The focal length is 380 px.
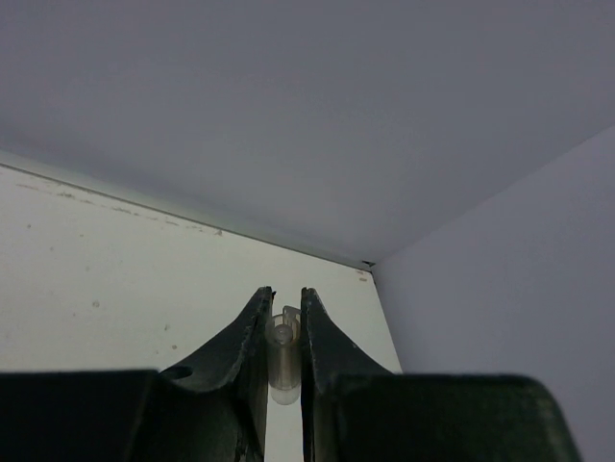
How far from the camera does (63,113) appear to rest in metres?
0.45

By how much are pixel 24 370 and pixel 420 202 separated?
698mm

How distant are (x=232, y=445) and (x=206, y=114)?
0.49 metres

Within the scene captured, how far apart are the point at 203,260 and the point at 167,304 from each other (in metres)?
0.10

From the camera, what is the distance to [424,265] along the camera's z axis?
0.92 metres

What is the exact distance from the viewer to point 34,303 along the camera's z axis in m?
0.39

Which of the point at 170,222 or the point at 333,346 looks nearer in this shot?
the point at 333,346

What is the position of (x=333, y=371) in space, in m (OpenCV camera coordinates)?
(0.004, 0.027, 0.075)

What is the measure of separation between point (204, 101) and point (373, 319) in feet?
1.92

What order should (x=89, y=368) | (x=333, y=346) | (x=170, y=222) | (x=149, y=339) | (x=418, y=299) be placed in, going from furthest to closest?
(x=418, y=299), (x=170, y=222), (x=149, y=339), (x=89, y=368), (x=333, y=346)

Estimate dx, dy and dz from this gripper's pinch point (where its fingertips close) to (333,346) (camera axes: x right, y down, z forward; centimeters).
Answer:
(1.3, 0.2, -5.8)

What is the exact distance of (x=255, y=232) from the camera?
72.0 cm

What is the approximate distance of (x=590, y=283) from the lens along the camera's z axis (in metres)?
0.68

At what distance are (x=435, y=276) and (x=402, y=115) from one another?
448 mm

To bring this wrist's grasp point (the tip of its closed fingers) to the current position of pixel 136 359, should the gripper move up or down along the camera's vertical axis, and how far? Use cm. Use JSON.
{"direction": "down", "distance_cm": 12.3}

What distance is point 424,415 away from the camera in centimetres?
3.2

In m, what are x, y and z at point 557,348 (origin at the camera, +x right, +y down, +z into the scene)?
(0.453, 0.213, 0.687)

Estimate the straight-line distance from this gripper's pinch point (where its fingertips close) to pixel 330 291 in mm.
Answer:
643

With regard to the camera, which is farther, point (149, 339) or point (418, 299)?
point (418, 299)

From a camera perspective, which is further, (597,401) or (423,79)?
(597,401)

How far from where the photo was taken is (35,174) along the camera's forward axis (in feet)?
1.53

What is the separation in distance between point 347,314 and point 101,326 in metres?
0.48

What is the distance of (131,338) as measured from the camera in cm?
44.6

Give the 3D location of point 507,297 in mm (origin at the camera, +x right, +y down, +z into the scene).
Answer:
(402, 132, 769)

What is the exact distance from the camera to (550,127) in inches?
26.72

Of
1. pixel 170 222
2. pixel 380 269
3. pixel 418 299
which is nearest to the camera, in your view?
pixel 170 222

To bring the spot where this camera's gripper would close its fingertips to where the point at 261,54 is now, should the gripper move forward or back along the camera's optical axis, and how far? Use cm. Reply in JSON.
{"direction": "forward", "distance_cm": 29.1}
